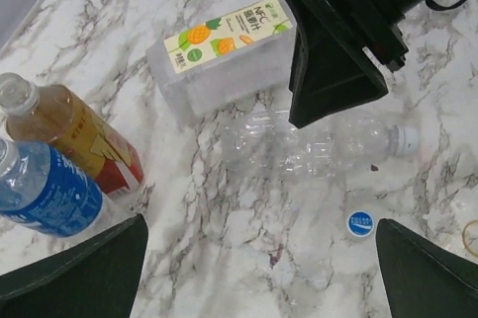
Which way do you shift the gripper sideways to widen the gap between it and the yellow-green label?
right
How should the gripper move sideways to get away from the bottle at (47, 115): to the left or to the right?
right
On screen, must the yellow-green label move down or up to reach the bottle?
down
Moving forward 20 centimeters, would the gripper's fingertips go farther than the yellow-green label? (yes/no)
no
